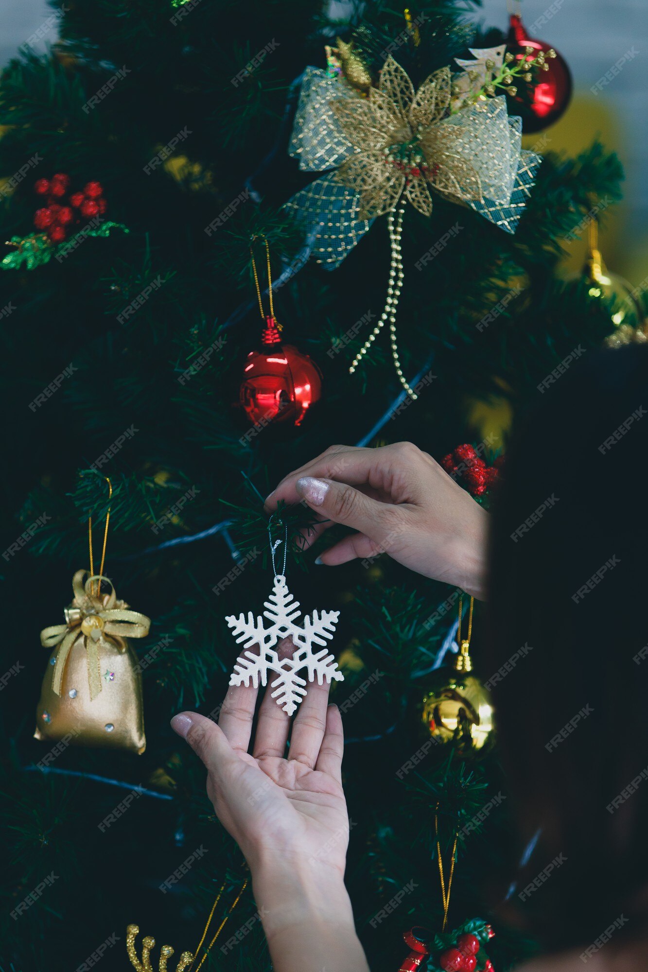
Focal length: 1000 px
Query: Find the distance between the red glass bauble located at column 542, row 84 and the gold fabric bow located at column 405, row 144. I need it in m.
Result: approximately 0.142 m
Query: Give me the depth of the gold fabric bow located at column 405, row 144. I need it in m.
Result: approximately 0.604 m
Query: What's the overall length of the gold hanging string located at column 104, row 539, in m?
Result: approximately 0.073 m
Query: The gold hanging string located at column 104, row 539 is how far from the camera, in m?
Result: approximately 0.622 m
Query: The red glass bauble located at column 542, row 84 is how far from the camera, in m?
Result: approximately 0.681 m
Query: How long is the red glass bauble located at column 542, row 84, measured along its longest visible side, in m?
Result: approximately 0.080 m
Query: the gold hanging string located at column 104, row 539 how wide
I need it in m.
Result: approximately 0.012 m
